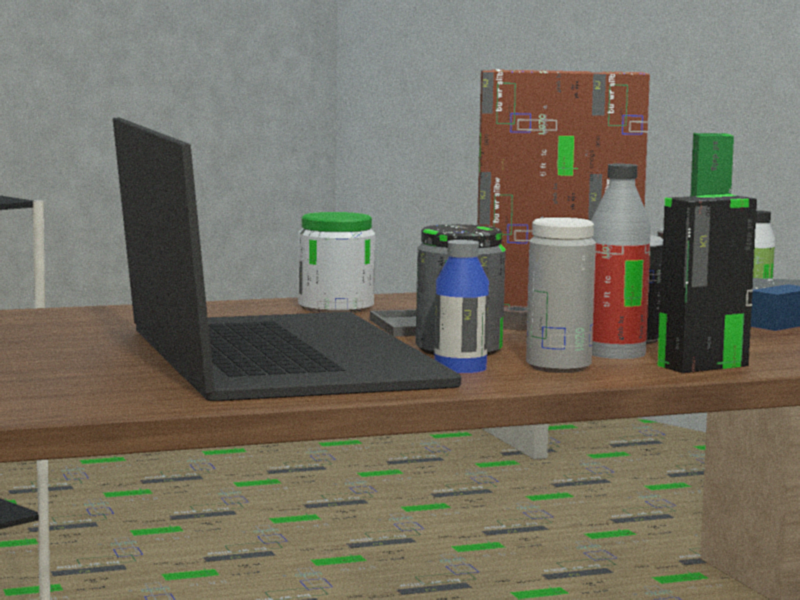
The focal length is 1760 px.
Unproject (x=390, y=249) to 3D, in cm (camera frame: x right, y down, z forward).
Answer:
(-3.4, -18.0, 626.6)

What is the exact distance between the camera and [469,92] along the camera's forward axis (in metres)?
5.924

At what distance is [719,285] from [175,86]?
14.156 feet

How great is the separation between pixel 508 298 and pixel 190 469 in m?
3.015

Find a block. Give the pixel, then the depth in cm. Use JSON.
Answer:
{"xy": [776, 307], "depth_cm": 194.6}

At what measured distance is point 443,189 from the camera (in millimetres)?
6055

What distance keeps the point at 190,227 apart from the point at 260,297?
4722 millimetres

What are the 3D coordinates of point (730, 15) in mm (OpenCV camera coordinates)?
(972, -837, 5176)

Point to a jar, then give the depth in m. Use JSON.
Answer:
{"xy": [336, 262], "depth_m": 1.998}

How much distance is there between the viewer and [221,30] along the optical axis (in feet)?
19.533

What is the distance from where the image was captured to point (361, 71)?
20.579ft

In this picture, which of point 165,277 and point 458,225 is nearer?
point 165,277

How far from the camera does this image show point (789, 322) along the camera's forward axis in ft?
6.452

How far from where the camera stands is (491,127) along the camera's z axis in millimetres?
1938

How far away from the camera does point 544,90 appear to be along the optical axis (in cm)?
193.1

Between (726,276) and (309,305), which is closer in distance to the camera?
(726,276)

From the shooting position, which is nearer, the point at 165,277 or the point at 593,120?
the point at 165,277

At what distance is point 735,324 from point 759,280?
0.425m

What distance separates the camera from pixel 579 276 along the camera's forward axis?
66.44 inches
